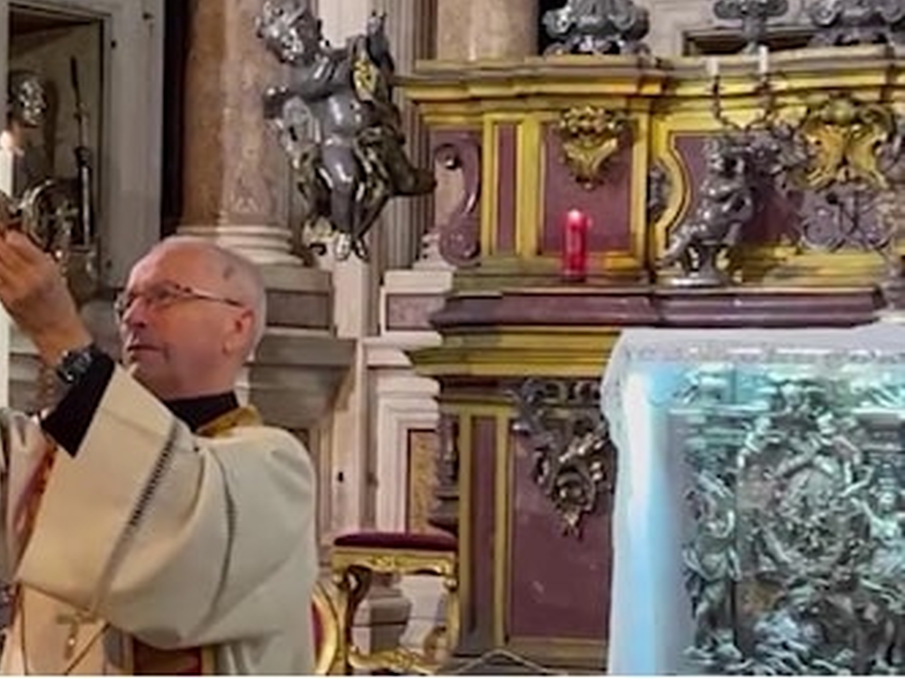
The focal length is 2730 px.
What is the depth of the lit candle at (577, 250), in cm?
714.8
